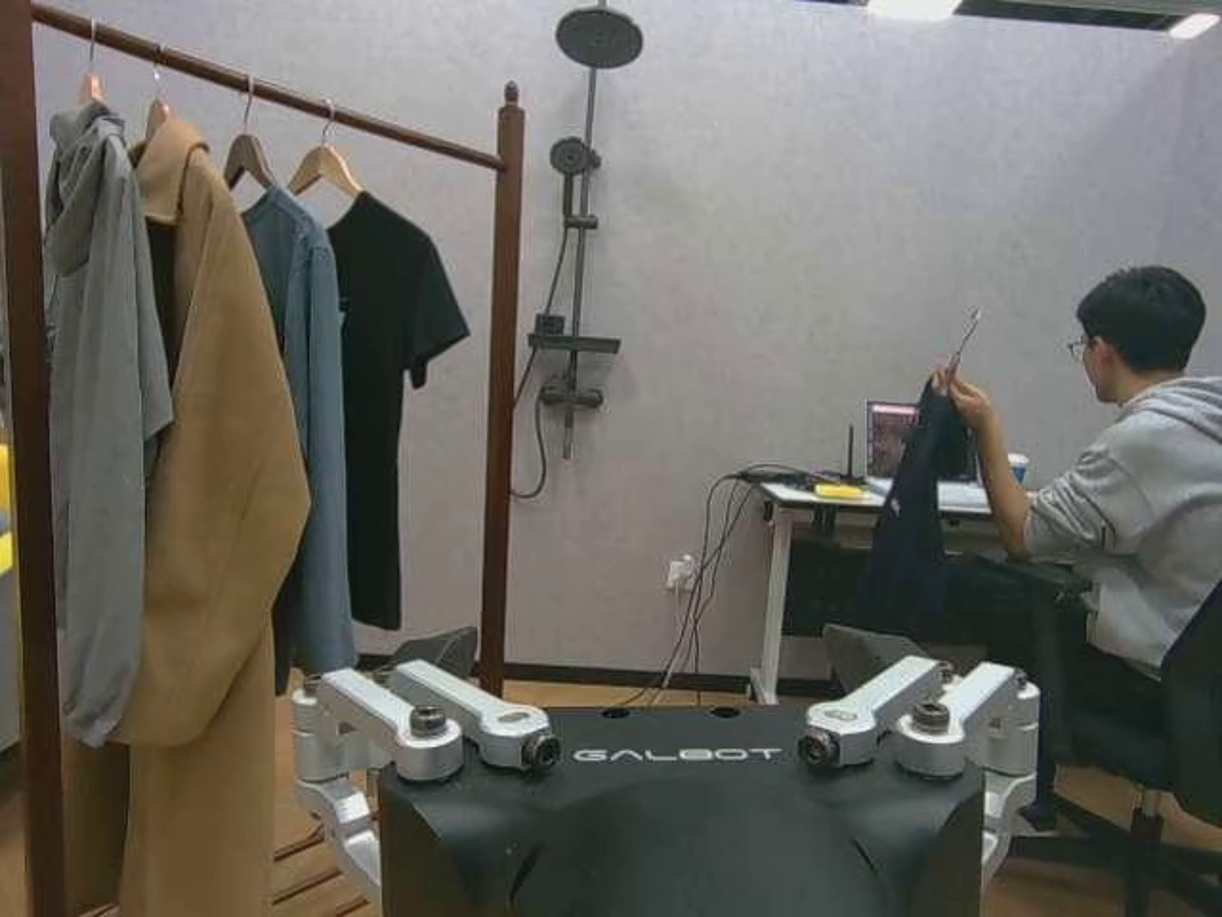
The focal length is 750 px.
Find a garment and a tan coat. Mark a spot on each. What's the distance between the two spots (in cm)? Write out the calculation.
Garment: at (111, 409), depth: about 77.9 cm
Tan coat: at (226, 491), depth: about 83.3 cm
Difference across the image: about 12.8 cm
Depth difference = 83.3 - 77.9 = 5.4 cm
Total distance = sqrt(difference across the image^2 + depth difference^2) = sqrt(12.8^2 + 5.4^2) = 13.9 cm
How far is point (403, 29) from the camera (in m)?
2.197
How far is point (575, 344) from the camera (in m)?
2.191
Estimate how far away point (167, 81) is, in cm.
218.3
